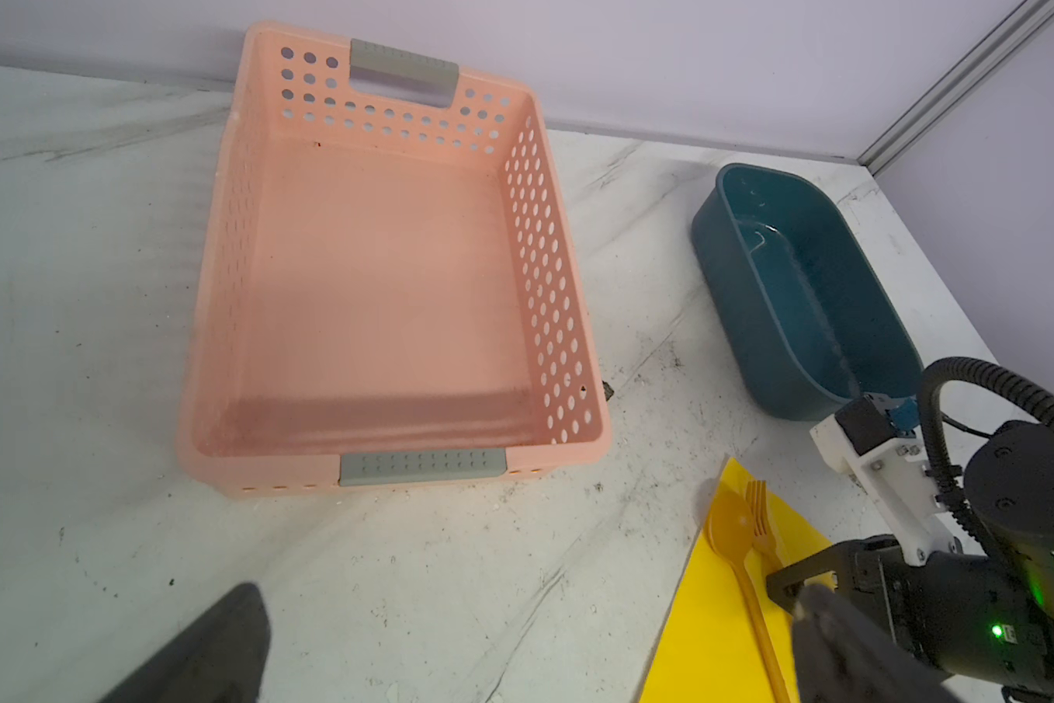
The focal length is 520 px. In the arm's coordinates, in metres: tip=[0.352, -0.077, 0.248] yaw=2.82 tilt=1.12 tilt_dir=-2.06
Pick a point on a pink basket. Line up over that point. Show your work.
Pink basket: at (370, 279)
Where the gripper would land: (380, 689)
Error right in the image ~ -0.047 m
Error up in the image ~ 0.232 m
Image right, in the arm's axes = (cos(yaw), sin(yaw)) = (cos(2.82), sin(2.82)) = (-0.949, 0.316)
Image up, in the arm's axes = (-sin(yaw), cos(yaw)) = (-0.316, -0.949)
Move = error right * image right + error up * image up = -0.047 * (-0.949, 0.316) + 0.232 * (-0.316, -0.949) = (-0.029, -0.235) m
Goal = tip + move = (0.352, -0.077) + (-0.029, -0.235) = (0.323, -0.312) m
Length of the move = sqrt((-0.029)**2 + (-0.235)**2) = 0.237 m
Lined up already (within 0.02 m)? 0.237 >= 0.02, so no
